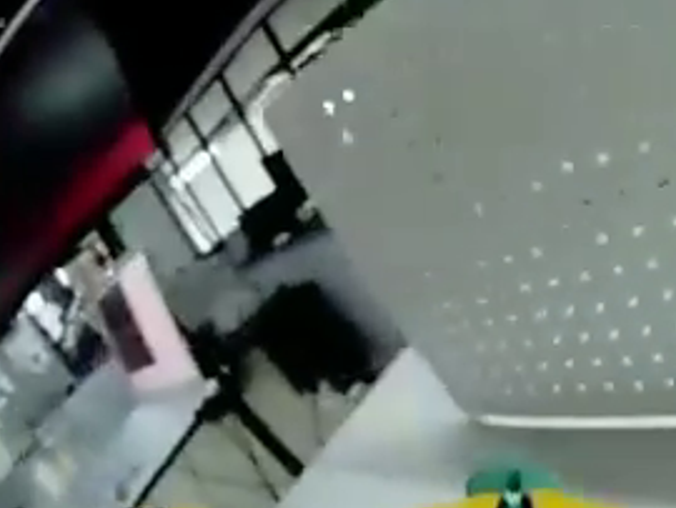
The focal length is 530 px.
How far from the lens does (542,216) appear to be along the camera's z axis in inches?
12.53

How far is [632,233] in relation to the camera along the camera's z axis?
279mm

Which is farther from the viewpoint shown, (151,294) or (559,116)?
(151,294)

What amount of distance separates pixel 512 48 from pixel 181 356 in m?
0.708

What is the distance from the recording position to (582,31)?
0.766 feet

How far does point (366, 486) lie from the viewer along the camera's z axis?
1.784 feet

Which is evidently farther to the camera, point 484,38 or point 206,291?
point 206,291

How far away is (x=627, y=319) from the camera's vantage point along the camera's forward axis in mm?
316

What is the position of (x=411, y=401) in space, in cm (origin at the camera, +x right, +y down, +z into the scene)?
(8.6, 18.4, 64.4)

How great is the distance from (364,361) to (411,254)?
248.1 centimetres

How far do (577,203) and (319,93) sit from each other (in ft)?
0.689

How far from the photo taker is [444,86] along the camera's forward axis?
31.4cm

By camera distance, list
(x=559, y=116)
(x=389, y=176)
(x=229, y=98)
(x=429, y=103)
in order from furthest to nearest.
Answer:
1. (x=229, y=98)
2. (x=389, y=176)
3. (x=429, y=103)
4. (x=559, y=116)

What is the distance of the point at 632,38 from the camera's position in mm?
217

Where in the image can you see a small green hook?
(504, 486)

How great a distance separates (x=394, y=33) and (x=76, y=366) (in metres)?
4.694

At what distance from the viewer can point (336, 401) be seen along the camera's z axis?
2772mm

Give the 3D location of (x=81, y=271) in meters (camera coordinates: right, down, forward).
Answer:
(-2.358, 0.157, 4.400)
